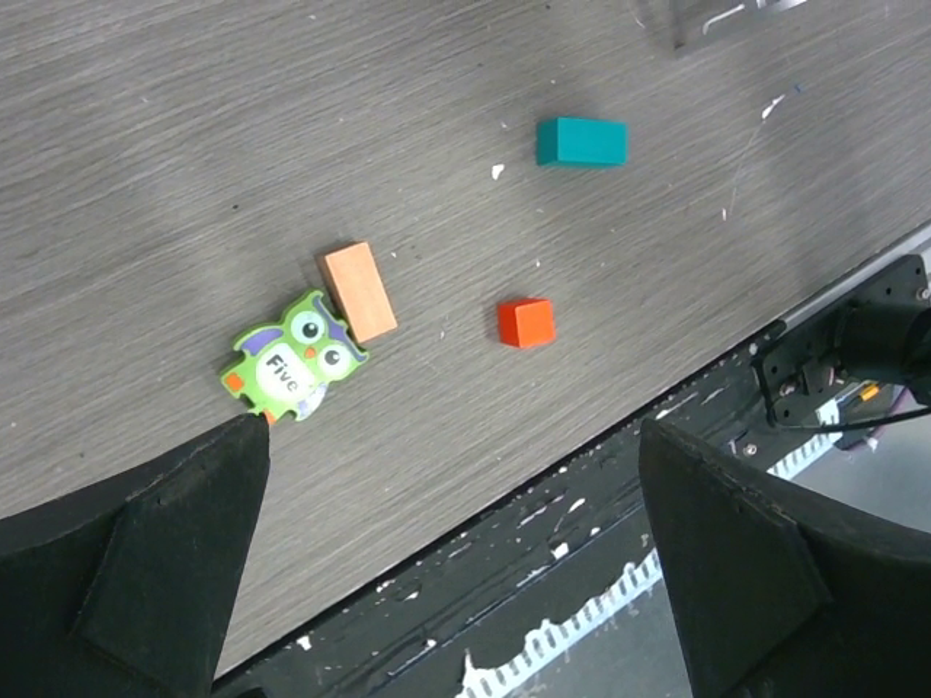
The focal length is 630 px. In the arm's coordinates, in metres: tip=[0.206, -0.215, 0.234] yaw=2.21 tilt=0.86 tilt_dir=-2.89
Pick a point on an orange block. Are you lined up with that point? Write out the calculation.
Orange block: pixel (360, 291)
Where the gripper would land if lowered vertically: (303, 354)
Gap right in the image: about 0.029 m
Gap up in the image: about 0.033 m
Image right, in the arm's axes = (cos(yaw), sin(yaw)) = (cos(2.21), sin(2.21)) = (-0.597, 0.803)
Image up, in the arm's axes = (-sin(yaw), cos(yaw)) = (-0.803, -0.597)
Move = gap right * image right + gap up * image up = 0.029 * (-0.597, 0.803) + 0.033 * (-0.803, -0.597) = (-0.044, 0.004) m
Goal = tip + move = (0.206, -0.215) + (-0.044, 0.004) = (0.162, -0.211) m
Distance to move = sqrt((-0.044)^2 + 0.004^2) = 0.044 m
Lined up (within 0.02 m)? 0.044 >= 0.02, so no
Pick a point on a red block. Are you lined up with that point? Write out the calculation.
Red block: pixel (524, 322)
Where the gripper would land if lowered vertically: (303, 354)
Gap right in the image: about 0.129 m
Gap up in the image: about 0.015 m
Image right, in the arm's axes = (cos(yaw), sin(yaw)) = (cos(2.21), sin(2.21)) = (-0.597, 0.803)
Image up, in the arm's axes = (-sin(yaw), cos(yaw)) = (-0.803, -0.597)
Move = gap right * image right + gap up * image up = 0.129 * (-0.597, 0.803) + 0.015 * (-0.803, -0.597) = (-0.089, 0.095) m
Goal = tip + move = (0.206, -0.215) + (-0.089, 0.095) = (0.117, -0.120) m
Distance to move = sqrt((-0.089)^2 + 0.095^2) = 0.130 m
Lined up (within 0.02 m)? 0.130 >= 0.02, so no
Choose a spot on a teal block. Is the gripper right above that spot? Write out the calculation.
Teal block: pixel (581, 141)
Where the gripper would land if lowered vertically: (303, 354)
Gap right in the image: about 0.163 m
Gap up in the image: about 0.122 m
Image right, in the arm's axes = (cos(yaw), sin(yaw)) = (cos(2.21), sin(2.21)) = (-0.597, 0.803)
Image up, in the arm's axes = (-sin(yaw), cos(yaw)) = (-0.803, -0.597)
Move = gap right * image right + gap up * image up = 0.163 * (-0.597, 0.803) + 0.122 * (-0.803, -0.597) = (-0.195, 0.058) m
Goal = tip + move = (0.206, -0.215) + (-0.195, 0.058) = (0.011, -0.157) m
Distance to move = sqrt((-0.195)^2 + 0.058^2) = 0.203 m
Lined up (within 0.02 m)? 0.203 >= 0.02, so no
